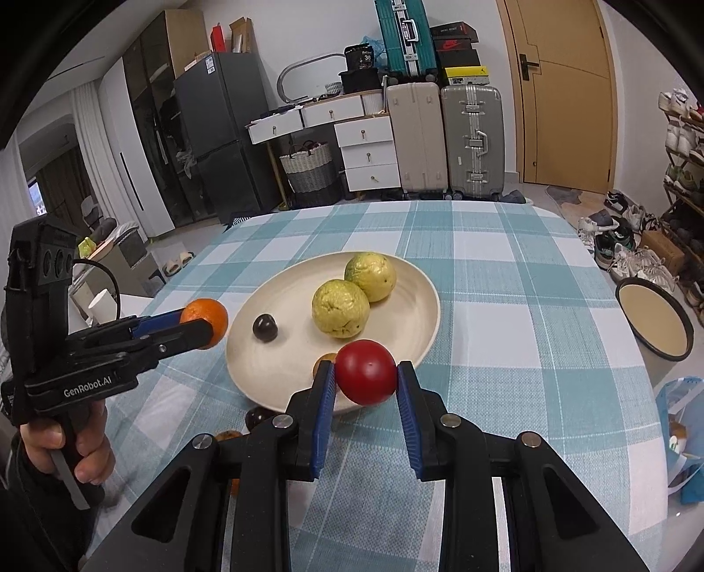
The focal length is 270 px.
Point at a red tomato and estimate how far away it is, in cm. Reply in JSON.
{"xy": [365, 372], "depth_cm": 11.5}
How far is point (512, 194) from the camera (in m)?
1.334
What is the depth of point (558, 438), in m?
0.133
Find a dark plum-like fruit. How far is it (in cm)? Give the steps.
Pixel: (265, 328)
Edges: (258, 316), (271, 341)
Size in the image = sqrt((271 - 258)^2 + (341 - 316)^2) = 28 px
Actual size: about 2.7 cm
Distance from the camera = focal length * actual size / size in the image = 270 * 2.7 / 28 = 26.0 cm
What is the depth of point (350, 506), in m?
0.134
